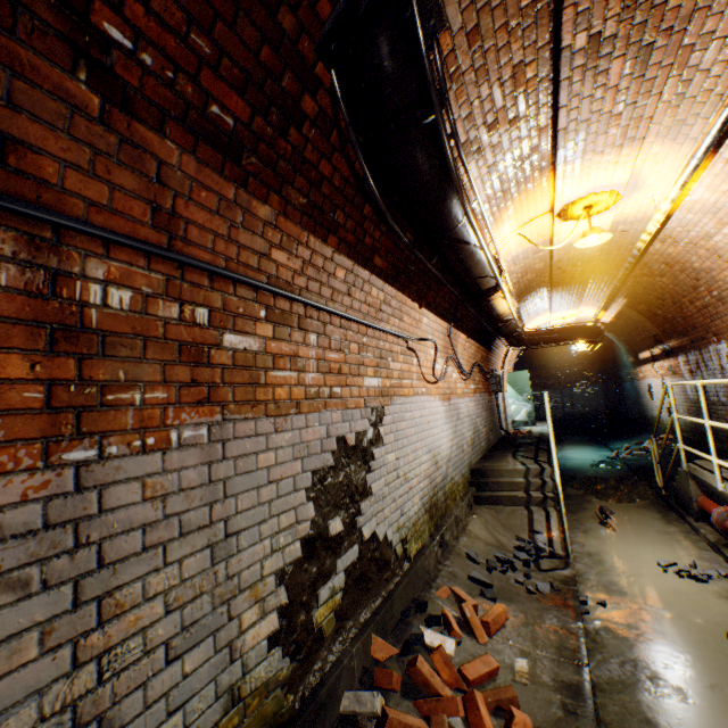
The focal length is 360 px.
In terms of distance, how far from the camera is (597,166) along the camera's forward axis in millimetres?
4129

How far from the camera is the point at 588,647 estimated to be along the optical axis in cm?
322

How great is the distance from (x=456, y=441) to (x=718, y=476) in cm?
322

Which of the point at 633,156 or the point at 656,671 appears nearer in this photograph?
the point at 656,671

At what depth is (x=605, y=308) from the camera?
36.8 feet

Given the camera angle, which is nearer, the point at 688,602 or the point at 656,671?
the point at 656,671

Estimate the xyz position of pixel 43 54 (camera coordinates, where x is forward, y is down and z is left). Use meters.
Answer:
(1.14, -0.97, 1.00)

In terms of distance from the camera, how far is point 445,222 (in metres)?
2.69

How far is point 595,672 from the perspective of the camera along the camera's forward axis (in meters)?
2.93

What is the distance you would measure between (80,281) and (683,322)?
10.6 meters

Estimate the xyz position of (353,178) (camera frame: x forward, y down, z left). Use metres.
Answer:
(2.61, -1.33, 0.08)

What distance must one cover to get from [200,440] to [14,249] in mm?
955

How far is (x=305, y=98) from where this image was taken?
2.01 metres

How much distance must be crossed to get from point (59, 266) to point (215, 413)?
840 millimetres

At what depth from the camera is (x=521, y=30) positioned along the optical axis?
256 cm

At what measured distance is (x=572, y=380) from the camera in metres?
19.1

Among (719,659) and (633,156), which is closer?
(719,659)

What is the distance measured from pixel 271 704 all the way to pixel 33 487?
1.61m

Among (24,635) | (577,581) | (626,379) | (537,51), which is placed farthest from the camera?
(626,379)

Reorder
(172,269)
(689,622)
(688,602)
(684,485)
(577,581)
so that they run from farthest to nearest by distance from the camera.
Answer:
1. (684,485)
2. (577,581)
3. (688,602)
4. (689,622)
5. (172,269)

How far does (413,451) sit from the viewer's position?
4.18 m

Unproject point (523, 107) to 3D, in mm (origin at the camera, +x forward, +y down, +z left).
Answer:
(3242, -2285, -1424)

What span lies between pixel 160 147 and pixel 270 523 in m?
1.88
